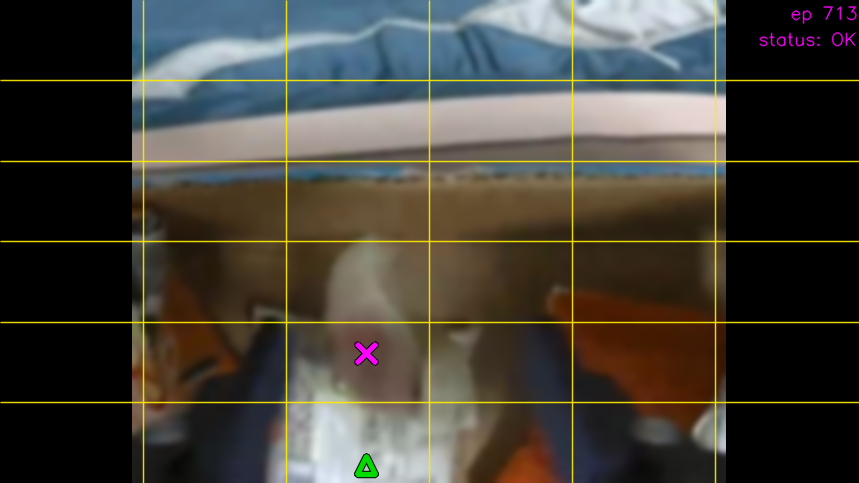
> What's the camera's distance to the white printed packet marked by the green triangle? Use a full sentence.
The camera is separated from the white printed packet marked by the green triangle by 18.3 cm.
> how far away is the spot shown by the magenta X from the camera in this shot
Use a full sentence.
Looking through the camera, the spot shown by the magenta X is about 18.4 cm away.
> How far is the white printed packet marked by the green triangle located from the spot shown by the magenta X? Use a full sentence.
The distance of the white printed packet marked by the green triangle from the spot shown by the magenta X is about 4.2 cm.
